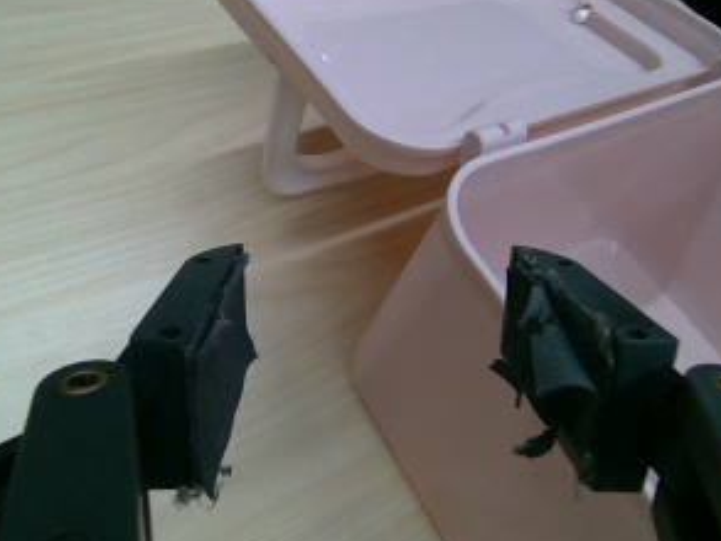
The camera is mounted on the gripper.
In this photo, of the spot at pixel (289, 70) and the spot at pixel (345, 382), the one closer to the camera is the spot at pixel (289, 70).
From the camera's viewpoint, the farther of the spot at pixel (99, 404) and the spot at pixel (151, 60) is the spot at pixel (151, 60).
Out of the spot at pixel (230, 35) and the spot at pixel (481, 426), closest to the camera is the spot at pixel (481, 426).
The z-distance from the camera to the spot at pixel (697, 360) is 309 millimeters.
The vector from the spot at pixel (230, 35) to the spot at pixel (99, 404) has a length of 341 millimeters.
